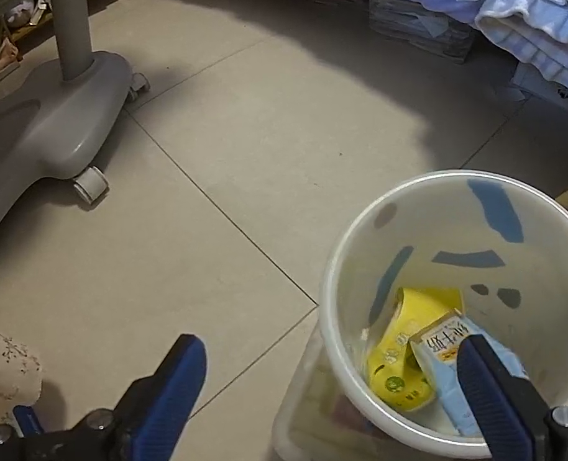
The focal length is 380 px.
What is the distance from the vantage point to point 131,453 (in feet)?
0.21

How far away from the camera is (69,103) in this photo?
640 mm

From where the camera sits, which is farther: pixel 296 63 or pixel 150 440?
pixel 296 63

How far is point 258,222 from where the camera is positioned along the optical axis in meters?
0.60

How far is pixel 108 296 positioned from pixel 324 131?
479 mm

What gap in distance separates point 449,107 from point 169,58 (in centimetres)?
69.0

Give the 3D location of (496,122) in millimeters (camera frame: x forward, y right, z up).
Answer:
(702, 445, 237)

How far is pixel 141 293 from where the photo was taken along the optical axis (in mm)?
553

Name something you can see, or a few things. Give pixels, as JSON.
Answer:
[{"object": "light blue carton", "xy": [448, 347]}, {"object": "yellow wrapper", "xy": [401, 339]}, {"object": "clear plastic box", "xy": [346, 460]}]

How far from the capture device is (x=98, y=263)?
1.922 feet

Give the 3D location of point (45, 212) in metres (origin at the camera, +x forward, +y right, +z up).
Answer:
(0.653, -0.476, 0.038)

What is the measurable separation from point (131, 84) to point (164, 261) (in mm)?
444

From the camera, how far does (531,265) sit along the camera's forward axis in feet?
0.84

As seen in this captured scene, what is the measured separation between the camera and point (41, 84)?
28.19 inches

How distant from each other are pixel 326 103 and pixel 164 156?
1.105 feet

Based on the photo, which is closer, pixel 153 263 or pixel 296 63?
pixel 153 263

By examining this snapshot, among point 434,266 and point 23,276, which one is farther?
point 23,276

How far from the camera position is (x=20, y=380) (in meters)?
0.35
